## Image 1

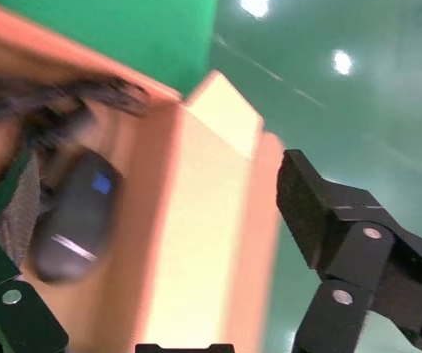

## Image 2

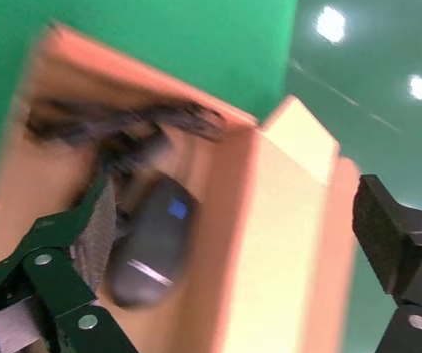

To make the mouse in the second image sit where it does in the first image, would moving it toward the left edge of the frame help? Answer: yes
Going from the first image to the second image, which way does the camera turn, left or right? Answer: left
